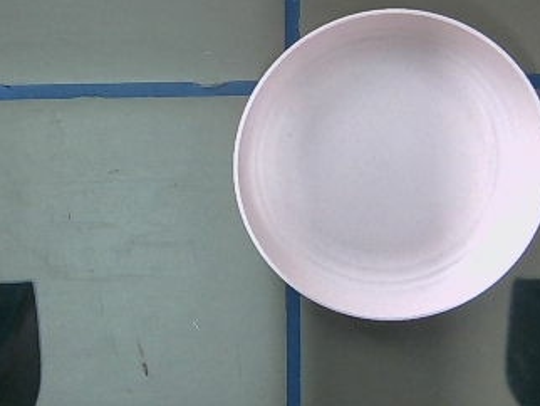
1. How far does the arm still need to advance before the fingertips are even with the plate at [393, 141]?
35.1 centimeters in the pointing direction.
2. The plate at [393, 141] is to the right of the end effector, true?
Yes.
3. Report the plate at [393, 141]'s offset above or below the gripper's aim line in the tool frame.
It's 5.3 centimeters down in the gripper's frame.
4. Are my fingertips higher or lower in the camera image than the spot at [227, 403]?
In the camera image, the fingertips appear higher than the spot at [227, 403].
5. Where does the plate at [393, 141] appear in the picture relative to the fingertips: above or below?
The plate at [393, 141] appears above the fingertips in the picture.
